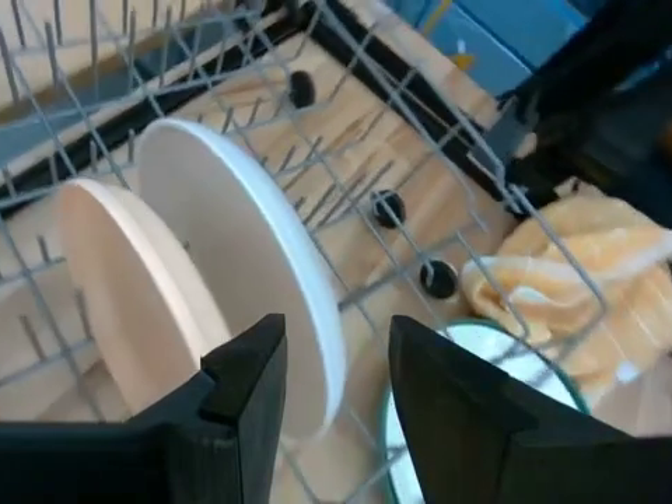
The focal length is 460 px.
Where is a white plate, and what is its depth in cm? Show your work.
Position in the image: (209, 188)
Opposite edges: (167, 119), (338, 405)
Size in the image = √((338 - 167)² + (405 - 119)²) = 333 px
True size ≈ 14.7 cm
Distance = focal length × true size / size in the image = 460 × 14.7 / 333 = 20.3 cm
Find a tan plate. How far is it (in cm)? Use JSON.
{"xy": [158, 300], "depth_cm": 16.9}
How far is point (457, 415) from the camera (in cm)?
6.8
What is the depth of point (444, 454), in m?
0.073
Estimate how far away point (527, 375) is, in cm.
45.1
